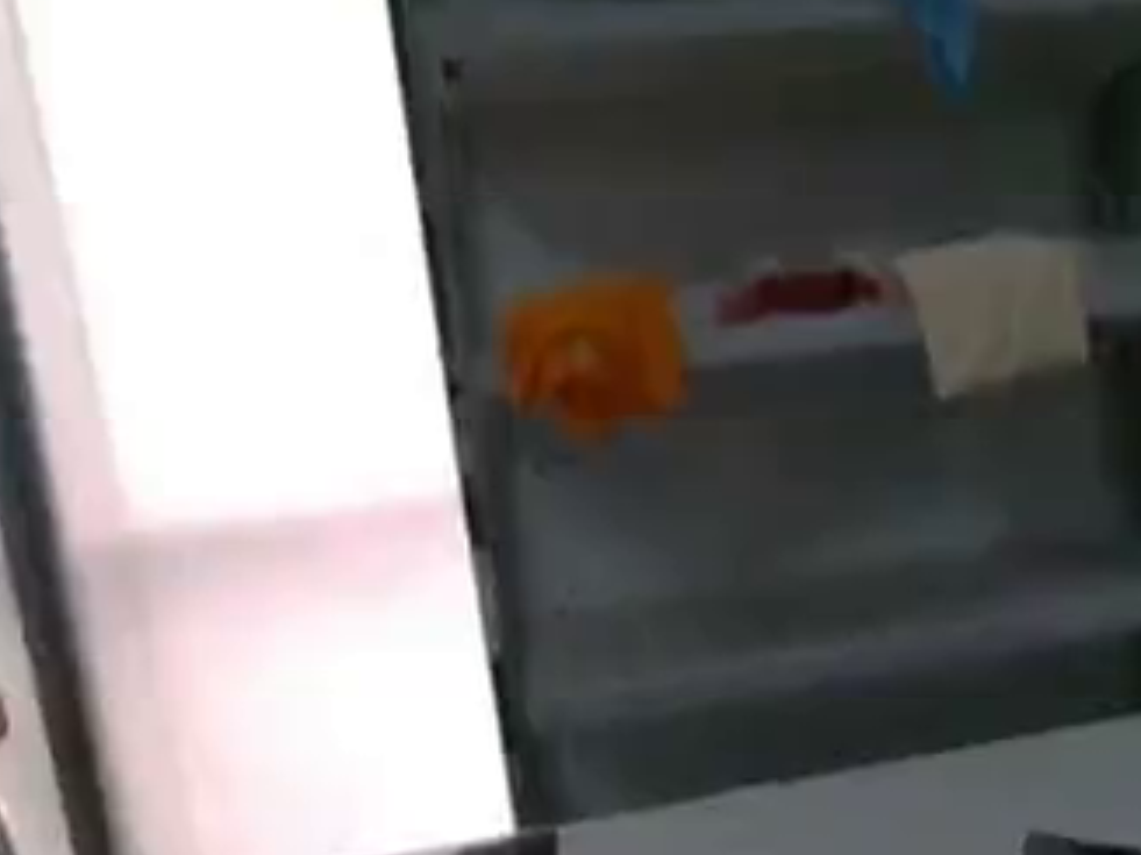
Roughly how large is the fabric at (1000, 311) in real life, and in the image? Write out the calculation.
Physical size ≈ 16.0 cm
Edges: (982, 237), (1018, 379)
Apparent size = √((1018 − 982)² + (379 − 237)²) = 146 px
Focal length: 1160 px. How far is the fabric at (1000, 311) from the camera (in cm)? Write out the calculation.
Depth = focal length × physical size / apparent size = 1160 × 16.0 / 146 = 127.1 cm
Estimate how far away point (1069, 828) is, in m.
0.613
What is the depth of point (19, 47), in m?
1.598
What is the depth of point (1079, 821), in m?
0.616
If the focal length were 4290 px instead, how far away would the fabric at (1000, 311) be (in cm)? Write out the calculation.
Depth = focal length × physical size / apparent size = 4290 × 16.0 / 146 = 470.1 cm
